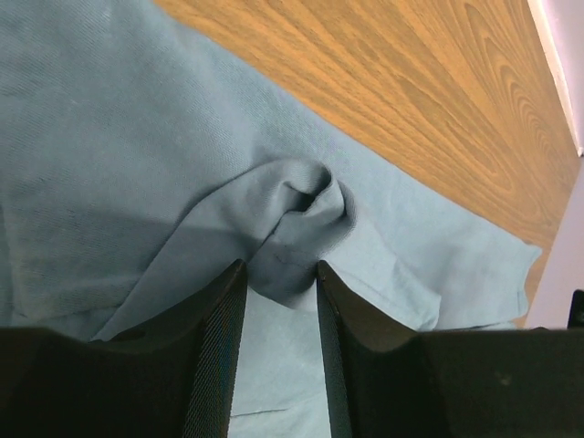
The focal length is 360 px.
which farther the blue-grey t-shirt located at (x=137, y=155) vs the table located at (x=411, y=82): table
